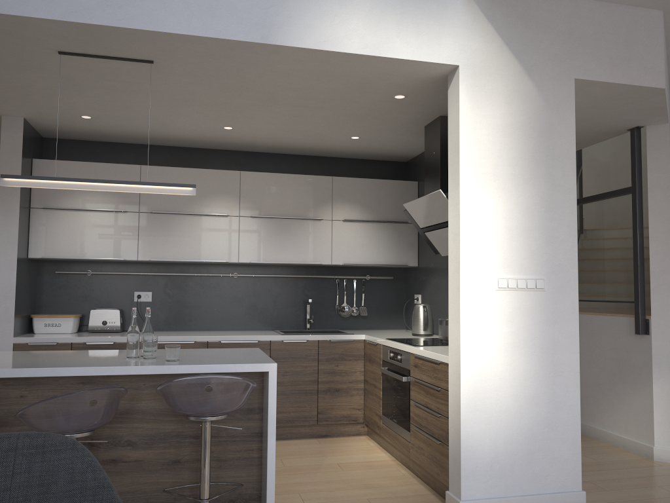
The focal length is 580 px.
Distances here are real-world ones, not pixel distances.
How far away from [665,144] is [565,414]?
92.1 inches

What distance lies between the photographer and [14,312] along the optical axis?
14.0 ft

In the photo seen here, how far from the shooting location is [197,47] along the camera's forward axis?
10.1 ft

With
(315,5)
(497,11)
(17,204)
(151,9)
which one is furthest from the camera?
(17,204)

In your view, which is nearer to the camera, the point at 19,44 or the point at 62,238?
the point at 19,44

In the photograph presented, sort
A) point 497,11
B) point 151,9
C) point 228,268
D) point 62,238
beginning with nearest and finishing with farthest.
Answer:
point 151,9 < point 497,11 < point 62,238 < point 228,268

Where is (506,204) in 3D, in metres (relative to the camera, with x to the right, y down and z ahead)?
(0.97, -0.27, 3.30)

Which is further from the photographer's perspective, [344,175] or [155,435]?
[344,175]

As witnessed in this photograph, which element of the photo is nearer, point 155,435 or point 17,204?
point 155,435

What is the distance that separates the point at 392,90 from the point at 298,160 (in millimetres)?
1935

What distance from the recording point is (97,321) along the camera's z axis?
4.81 metres

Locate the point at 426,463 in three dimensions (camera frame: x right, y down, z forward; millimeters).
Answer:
(567, 1306, 3581)

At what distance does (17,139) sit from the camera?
4364 millimetres

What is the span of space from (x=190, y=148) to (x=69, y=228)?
1266 millimetres

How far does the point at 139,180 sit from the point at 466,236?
114 inches

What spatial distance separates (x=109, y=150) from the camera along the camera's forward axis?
5.09 metres

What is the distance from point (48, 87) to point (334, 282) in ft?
9.46

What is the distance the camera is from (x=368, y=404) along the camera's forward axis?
4.76 m

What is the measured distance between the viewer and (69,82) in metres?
3.62

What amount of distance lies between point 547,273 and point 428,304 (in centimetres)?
162

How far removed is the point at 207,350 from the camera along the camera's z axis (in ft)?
11.5

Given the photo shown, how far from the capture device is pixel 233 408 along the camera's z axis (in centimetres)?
271

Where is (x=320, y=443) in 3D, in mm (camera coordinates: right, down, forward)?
(-112, 1533, 4631)
